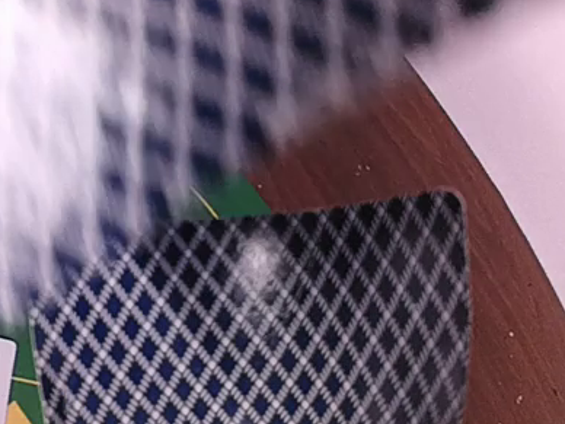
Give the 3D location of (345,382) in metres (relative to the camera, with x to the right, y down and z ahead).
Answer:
(0.008, 0.021, 0.060)

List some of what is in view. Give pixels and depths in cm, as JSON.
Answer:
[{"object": "playing card", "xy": [261, 392], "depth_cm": 5.9}]

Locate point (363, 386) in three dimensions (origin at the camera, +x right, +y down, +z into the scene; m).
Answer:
(0.011, 0.022, 0.060)

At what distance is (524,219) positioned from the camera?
46.4 centimetres

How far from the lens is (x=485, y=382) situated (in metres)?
0.371

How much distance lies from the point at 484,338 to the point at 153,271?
1.283 feet

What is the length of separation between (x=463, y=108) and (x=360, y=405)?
45.7 centimetres

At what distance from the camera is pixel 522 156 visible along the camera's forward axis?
1.447 feet

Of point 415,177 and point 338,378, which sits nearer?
point 338,378

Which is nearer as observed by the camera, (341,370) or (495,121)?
(341,370)

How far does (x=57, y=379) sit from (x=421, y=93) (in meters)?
0.463

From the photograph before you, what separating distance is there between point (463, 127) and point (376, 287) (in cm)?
45.6

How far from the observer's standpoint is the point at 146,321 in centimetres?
5.7

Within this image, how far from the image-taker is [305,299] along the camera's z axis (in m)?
0.060

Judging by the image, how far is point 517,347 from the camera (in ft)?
1.324

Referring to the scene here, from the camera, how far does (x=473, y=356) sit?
1.230ft

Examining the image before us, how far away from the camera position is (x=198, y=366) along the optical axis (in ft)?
0.190
